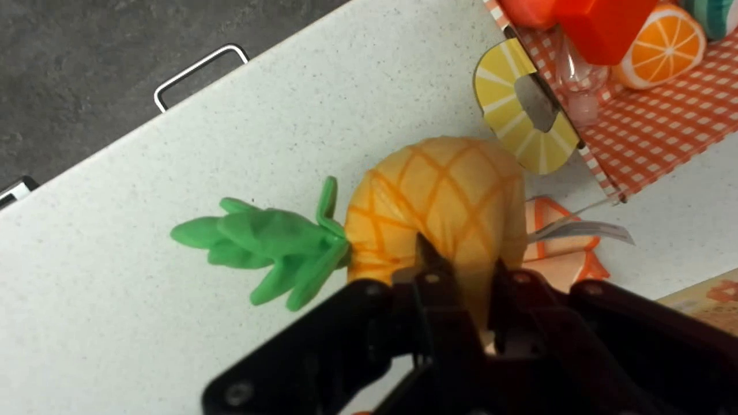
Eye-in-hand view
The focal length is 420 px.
The nearer to the camera, of the point at [533, 114] and the point at [574, 268], is the point at [533, 114].
The photo places the point at [107, 229] at a depth of 14.3 in.
Between the point at [704, 246] and the point at [541, 349], the lens is nearest to the point at [541, 349].
In the real scene, the point at [533, 114] and the point at [704, 246] are separated by 10.8 in, point to point.
The point at [390, 205] sits 6.4 in from the camera.
The estimated distance from the point at [107, 229] to the point at [574, 268] is 15.8 in.
